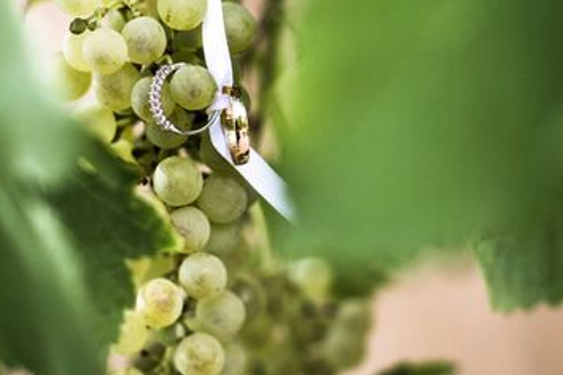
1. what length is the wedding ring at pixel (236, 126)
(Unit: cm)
I'd say 2 cm.
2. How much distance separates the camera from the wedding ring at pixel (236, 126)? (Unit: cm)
Roughly 49 cm.
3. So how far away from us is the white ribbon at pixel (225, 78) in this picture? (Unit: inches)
I'd estimate 19 in.
